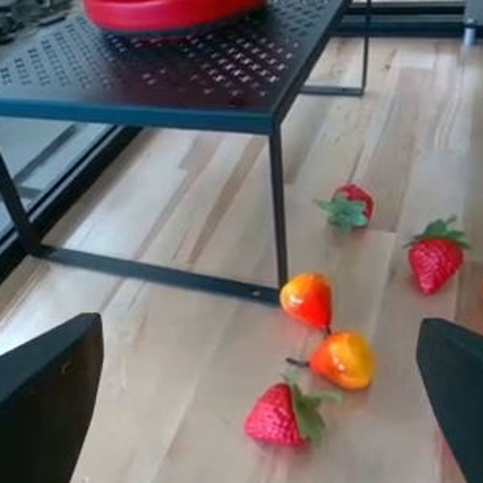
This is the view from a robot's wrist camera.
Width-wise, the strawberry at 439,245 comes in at 4.2 cm.
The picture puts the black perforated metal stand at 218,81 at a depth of 28.8 cm.
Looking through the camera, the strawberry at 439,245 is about 32.2 cm away.
